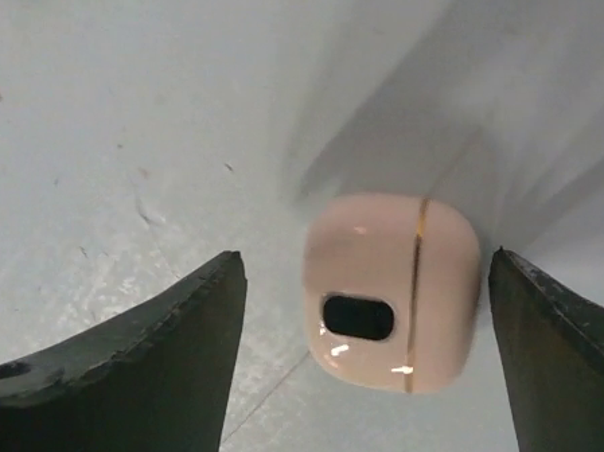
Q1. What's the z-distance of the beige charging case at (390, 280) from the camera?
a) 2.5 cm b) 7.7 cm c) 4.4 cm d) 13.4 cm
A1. d) 13.4 cm

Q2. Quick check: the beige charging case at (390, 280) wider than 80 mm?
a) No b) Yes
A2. a) No

